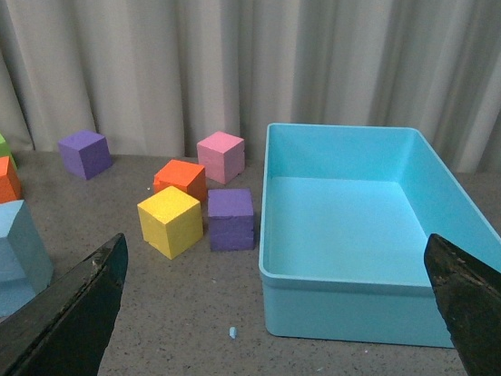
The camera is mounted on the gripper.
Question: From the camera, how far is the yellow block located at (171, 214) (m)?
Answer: About 0.453 meters.

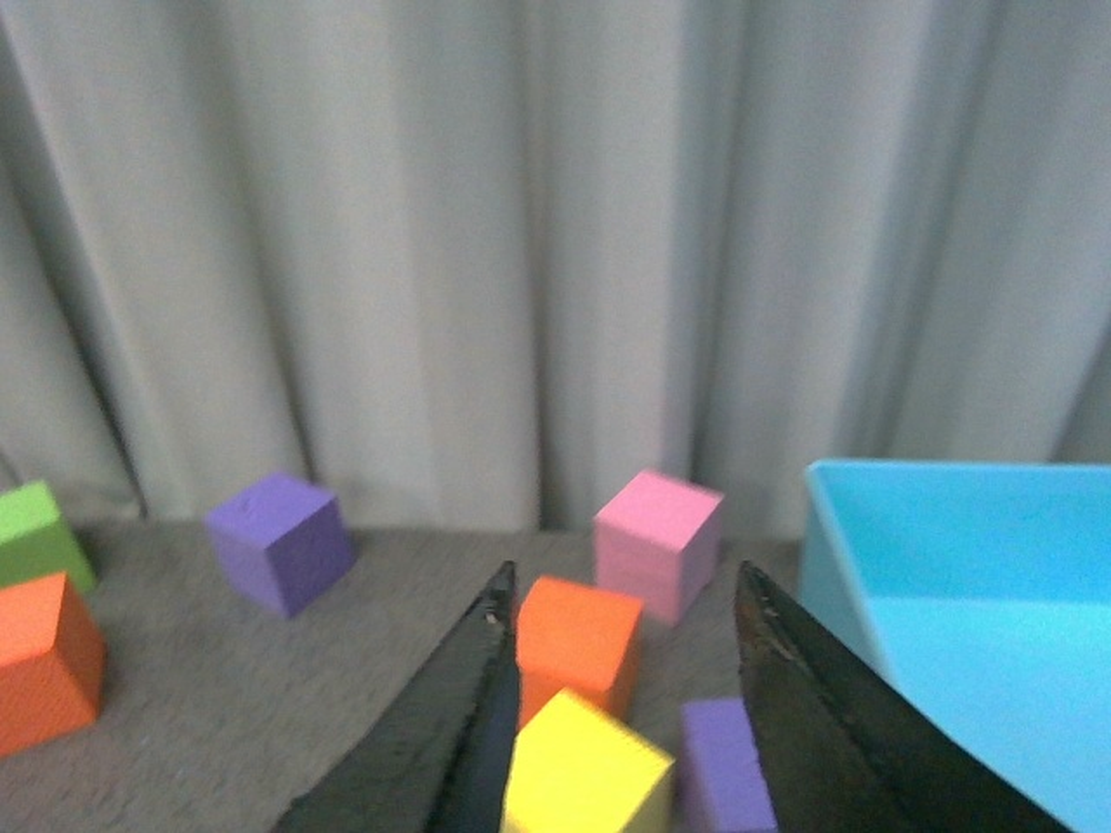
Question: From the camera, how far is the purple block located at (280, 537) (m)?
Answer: About 0.428 meters.

